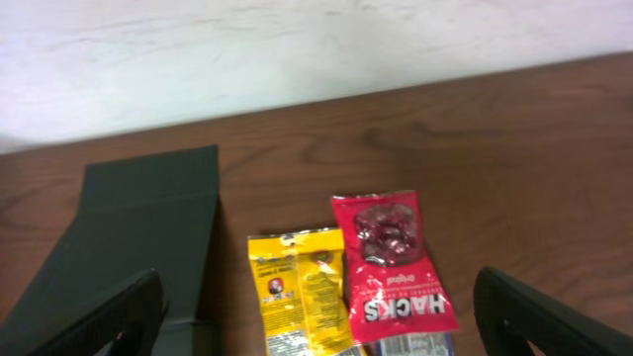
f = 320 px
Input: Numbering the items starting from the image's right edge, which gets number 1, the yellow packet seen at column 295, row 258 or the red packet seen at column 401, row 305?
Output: the red packet
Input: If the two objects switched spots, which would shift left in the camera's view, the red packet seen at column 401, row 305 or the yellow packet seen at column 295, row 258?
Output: the red packet
